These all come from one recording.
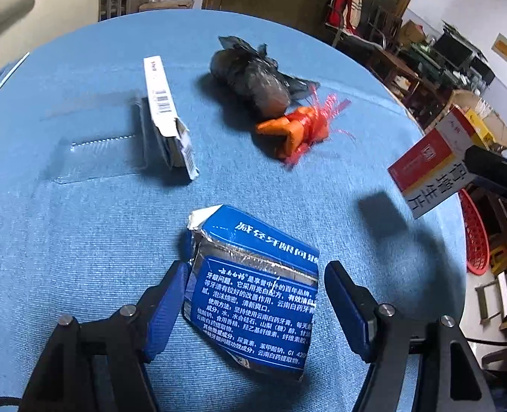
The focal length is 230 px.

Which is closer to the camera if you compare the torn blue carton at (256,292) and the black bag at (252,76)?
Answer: The torn blue carton.
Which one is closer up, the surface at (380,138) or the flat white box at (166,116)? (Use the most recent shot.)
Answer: The flat white box at (166,116).
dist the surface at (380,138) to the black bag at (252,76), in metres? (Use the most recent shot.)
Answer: Roughly 0.183 metres.
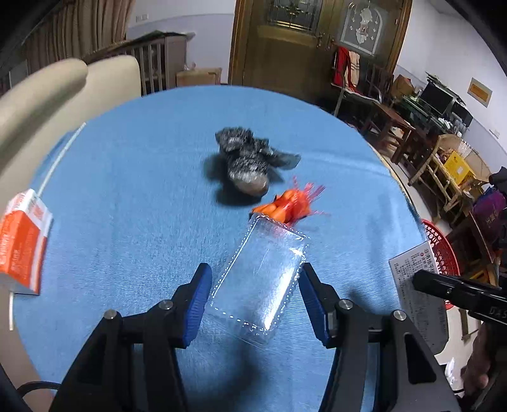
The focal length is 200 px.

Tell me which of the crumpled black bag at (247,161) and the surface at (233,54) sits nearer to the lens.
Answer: The crumpled black bag at (247,161).
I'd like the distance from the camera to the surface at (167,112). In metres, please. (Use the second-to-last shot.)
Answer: Roughly 0.121 metres.
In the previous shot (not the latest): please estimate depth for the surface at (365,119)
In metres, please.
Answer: Roughly 0.264 metres.
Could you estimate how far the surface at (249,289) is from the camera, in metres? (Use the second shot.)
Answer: Roughly 0.103 metres.
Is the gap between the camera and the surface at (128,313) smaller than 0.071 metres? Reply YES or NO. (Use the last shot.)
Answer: NO.
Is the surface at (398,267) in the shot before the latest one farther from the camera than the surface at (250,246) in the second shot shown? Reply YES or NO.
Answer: YES.
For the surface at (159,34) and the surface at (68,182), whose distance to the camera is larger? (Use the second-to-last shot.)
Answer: The surface at (159,34).
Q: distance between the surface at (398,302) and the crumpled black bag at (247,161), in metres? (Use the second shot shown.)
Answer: Roughly 0.264 metres.
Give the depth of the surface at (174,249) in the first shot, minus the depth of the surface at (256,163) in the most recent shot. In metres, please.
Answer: -0.099 metres.
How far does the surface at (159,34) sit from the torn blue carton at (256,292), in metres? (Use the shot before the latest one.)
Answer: Roughly 0.432 metres.
